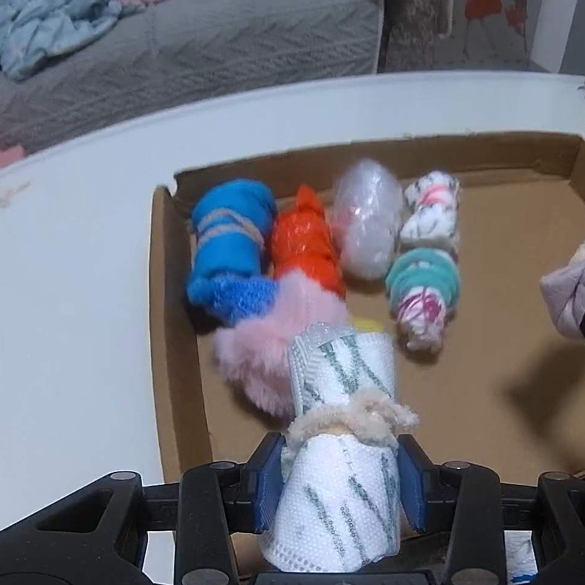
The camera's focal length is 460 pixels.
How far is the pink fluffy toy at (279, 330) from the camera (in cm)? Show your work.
Actual span ≈ 5.9 cm
Edges: (243, 391), (310, 279)
Apparent span = √((310 - 243)² + (391 - 279)²) = 131 px
Depth = focal length · actual span / apparent span = 460 · 5.9 / 131 = 20.7 cm
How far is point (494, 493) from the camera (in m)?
0.091
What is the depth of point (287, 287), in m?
0.204
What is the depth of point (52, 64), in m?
0.746
